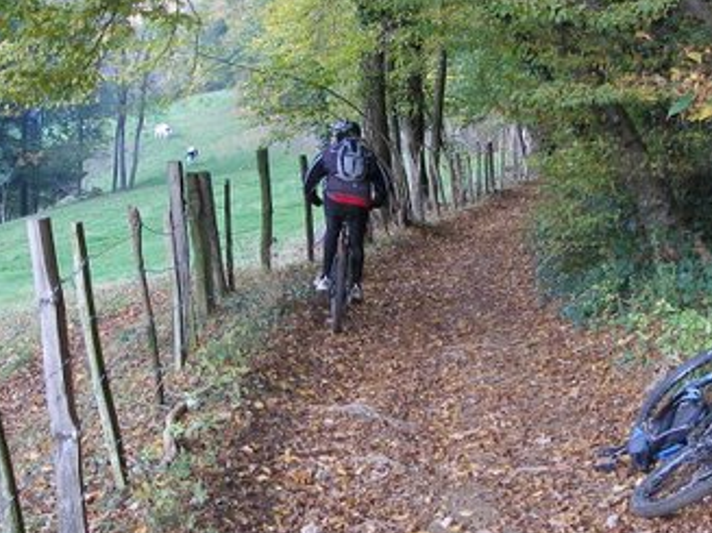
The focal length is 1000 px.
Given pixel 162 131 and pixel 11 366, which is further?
pixel 162 131

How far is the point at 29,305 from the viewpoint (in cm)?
1968

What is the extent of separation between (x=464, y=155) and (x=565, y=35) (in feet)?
58.6

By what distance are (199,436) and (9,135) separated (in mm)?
51390

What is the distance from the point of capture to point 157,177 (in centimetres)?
7277

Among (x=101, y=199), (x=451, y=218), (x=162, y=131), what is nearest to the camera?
(x=451, y=218)

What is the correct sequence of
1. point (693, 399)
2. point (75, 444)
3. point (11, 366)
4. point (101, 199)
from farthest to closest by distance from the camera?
1. point (101, 199)
2. point (11, 366)
3. point (693, 399)
4. point (75, 444)

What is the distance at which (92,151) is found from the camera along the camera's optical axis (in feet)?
200

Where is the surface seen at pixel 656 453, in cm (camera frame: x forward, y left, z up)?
(633, -192, -120)

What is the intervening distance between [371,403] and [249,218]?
81.7 ft

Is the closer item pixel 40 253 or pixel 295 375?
pixel 40 253

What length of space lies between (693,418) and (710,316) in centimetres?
228

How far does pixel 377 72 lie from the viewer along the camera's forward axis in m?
17.4

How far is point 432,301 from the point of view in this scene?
12.3 meters

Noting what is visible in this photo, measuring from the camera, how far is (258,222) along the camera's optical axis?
3068 centimetres

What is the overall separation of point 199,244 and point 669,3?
16.2 feet

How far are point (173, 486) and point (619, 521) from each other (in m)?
2.69

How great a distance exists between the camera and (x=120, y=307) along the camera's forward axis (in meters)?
14.5

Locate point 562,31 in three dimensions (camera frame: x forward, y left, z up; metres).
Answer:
(9.84, -2.03, 2.30)

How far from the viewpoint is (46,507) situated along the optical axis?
22.4 feet

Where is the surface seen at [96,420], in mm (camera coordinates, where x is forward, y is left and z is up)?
(7806, 2000, -1196)

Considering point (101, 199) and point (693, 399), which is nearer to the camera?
point (693, 399)

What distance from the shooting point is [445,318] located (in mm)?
11281
